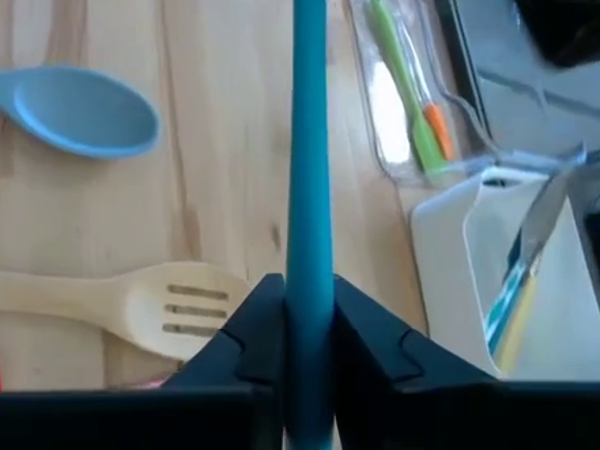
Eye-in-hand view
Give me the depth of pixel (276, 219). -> Around 0.335 m
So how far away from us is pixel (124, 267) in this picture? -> Around 0.259 m
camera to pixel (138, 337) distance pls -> Around 0.252 m
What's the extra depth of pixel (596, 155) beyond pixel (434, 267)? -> Around 2.387 m
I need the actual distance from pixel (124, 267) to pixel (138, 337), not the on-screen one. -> Around 0.043 m
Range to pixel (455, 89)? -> Around 0.522 m
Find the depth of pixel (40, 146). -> Around 0.249 m
